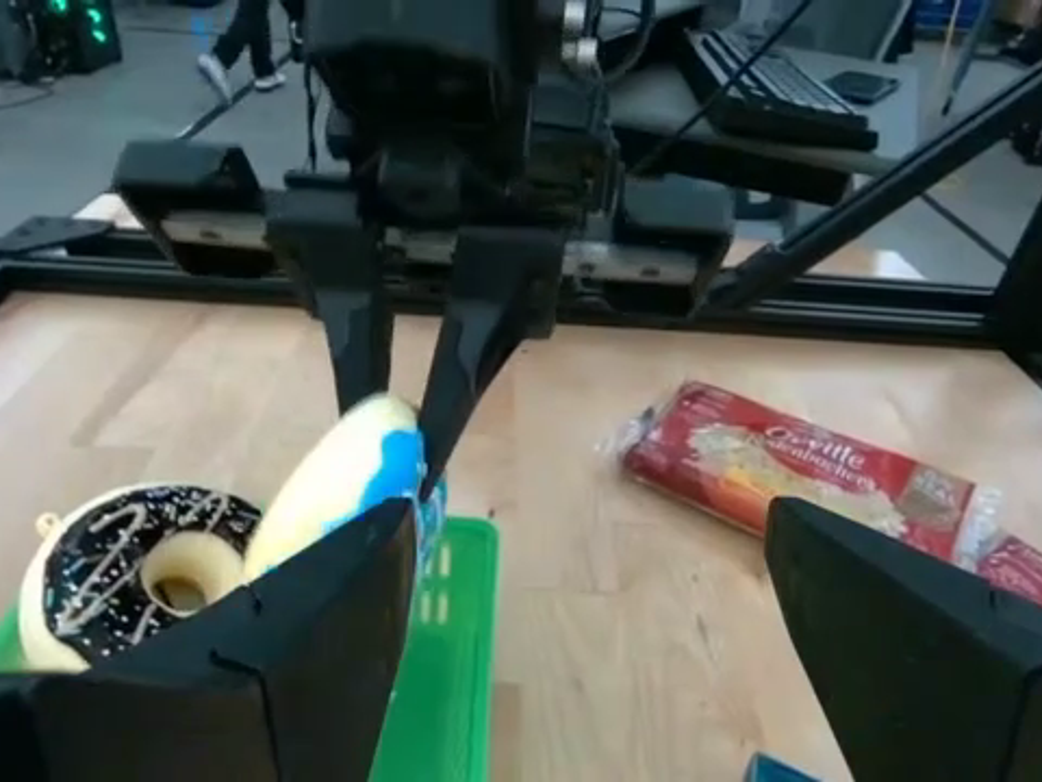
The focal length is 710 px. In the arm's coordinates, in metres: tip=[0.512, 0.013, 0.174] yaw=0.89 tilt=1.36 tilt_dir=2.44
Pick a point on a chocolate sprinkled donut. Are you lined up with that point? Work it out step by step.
Chocolate sprinkled donut: at (148, 570)
Where the gripper would land if lowered vertically: below the image
Error right in the image ≈ -0.118 m
Error up in the image ≈ 0.066 m
Image right, in the arm's axes = (cos(yaw), sin(yaw)) = (cos(0.89), sin(0.89)) = (0.629, 0.777)
Image up, in the arm's axes = (-sin(yaw), cos(yaw)) = (-0.777, 0.629)
Move = error right × image right + error up × image up = -0.118 × (0.629, 0.777) + 0.066 × (-0.777, 0.629) = (-0.126, -0.050) m
Goal = tip + move = (0.512, 0.013) + (-0.126, -0.050) = (0.386, -0.037) m
Distance to move = √((-0.126)² + (-0.050)²) = 0.136 m
Lined up (within 0.02 m)? 0.136 ≥ 0.02, so no
